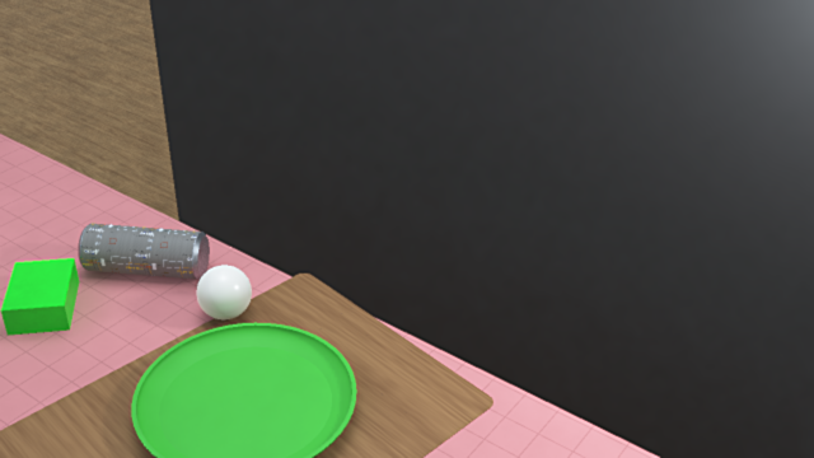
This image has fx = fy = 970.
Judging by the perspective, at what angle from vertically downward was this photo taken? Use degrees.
56
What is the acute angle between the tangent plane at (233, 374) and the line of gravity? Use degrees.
90
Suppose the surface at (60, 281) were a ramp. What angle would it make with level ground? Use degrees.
0
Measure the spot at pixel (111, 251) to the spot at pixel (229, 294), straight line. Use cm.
16
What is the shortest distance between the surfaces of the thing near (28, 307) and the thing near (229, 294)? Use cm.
13
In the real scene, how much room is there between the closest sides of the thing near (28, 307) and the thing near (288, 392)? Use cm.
12
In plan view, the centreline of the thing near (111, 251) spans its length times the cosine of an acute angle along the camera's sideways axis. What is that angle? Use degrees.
6
